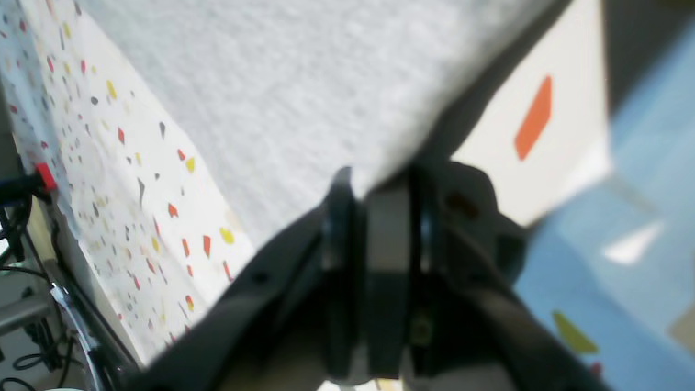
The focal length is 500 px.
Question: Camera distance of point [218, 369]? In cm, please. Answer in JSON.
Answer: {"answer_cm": 6.5}

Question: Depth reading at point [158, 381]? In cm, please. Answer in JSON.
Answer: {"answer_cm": 6.4}

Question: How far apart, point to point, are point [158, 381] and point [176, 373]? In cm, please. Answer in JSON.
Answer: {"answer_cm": 0.2}

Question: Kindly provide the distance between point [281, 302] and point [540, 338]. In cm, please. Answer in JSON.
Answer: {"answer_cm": 4.1}

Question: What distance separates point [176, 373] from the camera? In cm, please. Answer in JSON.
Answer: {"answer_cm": 6.5}

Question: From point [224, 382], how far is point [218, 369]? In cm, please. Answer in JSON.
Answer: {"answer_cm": 0.2}

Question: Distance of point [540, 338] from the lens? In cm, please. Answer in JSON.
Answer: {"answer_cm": 6.9}

